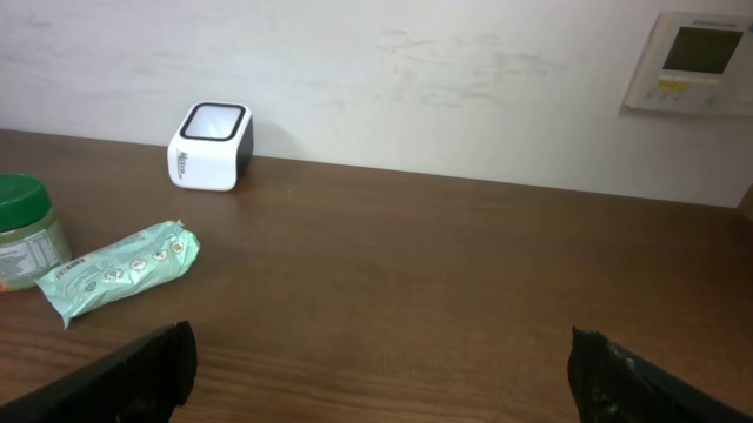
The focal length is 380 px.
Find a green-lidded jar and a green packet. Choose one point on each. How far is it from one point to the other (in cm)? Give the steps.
Green-lidded jar: pixel (35, 250), depth ≈ 32.1 cm
Green packet: pixel (150, 257), depth ≈ 33.3 cm
Difference in the image plane ≈ 9.1 cm
Depth difference = 33.3 - 32.1 = 1.2 cm
Straight-line distance = √(difference in the image plane² + depth difference²) = √(9.1² + 1.2²) = 9.2 cm
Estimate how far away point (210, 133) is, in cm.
51.9
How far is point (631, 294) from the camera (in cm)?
40.4
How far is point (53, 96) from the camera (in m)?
0.619
